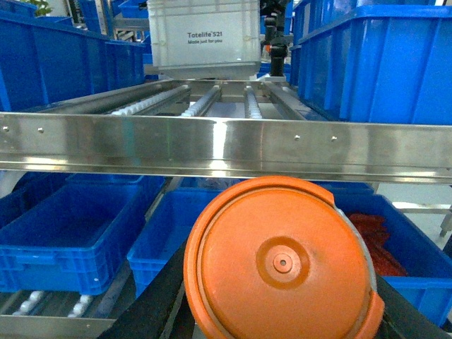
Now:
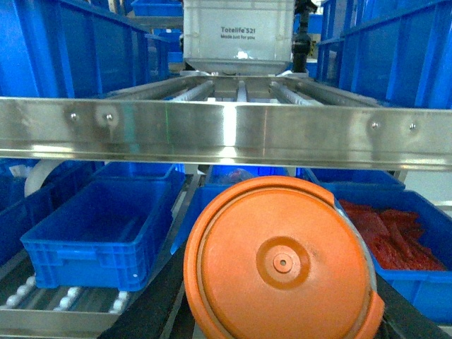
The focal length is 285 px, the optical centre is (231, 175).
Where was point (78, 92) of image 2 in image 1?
[18, 103]
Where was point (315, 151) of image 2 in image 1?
[242, 162]
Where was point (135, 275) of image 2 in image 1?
[96, 279]
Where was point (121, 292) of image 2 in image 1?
[82, 296]
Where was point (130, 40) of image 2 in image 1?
[86, 49]
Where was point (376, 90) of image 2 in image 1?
[320, 99]
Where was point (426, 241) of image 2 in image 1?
[391, 244]
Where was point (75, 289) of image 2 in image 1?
[37, 293]
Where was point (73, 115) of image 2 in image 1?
[5, 127]
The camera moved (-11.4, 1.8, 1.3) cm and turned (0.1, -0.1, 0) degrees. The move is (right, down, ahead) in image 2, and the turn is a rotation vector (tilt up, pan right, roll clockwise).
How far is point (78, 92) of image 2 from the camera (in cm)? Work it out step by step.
Same point in image 1: (18, 103)
Lens distortion: small
Without the rotation = (18, 103) rotated by (-0.1, 0.1, 0) degrees = (19, 104)
Parallax in x = 19 - 78 = -59 px
Pixels from centre = 19 - 231 = -212 px
Depth = (focal length * move right - pixels from centre * move ahead) / parallax = (285 * (-11.4) - (-212) * 1.3) / (-59) = (-3249 - (-275.6)) / (-59) = -2973.4 / (-59) = 50.4 cm
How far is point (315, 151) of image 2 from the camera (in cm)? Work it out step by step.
Same point in image 1: (242, 162)
Lens distortion: small
Without the rotation = (242, 162) rotated by (-0.1, 0.1, 0) degrees = (242, 162)
Parallax in x = 242 - 315 = -73 px
Pixels from centre = 242 - 231 = 11 px
Depth = (focal length * move right - pixels from centre * move ahead) / parallax = (285 * (-11.4) - 11 * 1.3) / (-73) = (-3249 - 14.3) / (-73) = -3263.3 / (-73) = 44.7 cm
